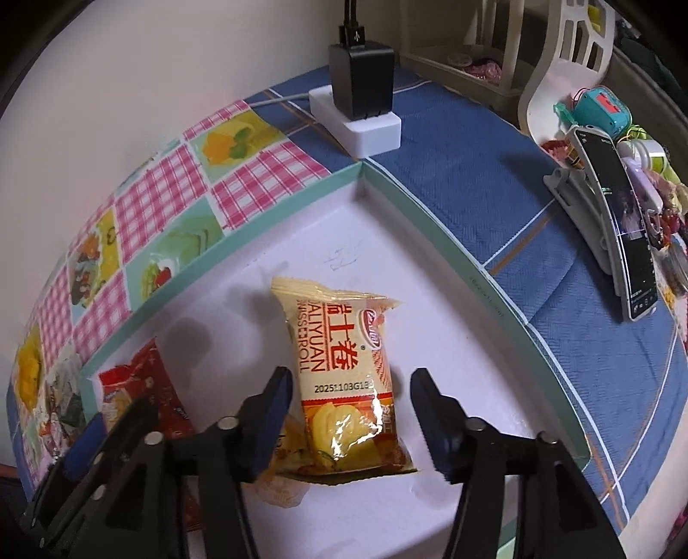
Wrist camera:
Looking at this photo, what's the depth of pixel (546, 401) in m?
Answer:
0.109 m
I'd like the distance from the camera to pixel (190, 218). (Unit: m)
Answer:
0.206 m
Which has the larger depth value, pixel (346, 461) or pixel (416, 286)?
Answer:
pixel (416, 286)
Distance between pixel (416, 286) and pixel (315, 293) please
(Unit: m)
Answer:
0.072 m
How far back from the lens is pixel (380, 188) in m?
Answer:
0.160 m
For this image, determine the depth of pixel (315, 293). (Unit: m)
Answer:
0.106 m
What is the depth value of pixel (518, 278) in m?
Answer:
0.153 m
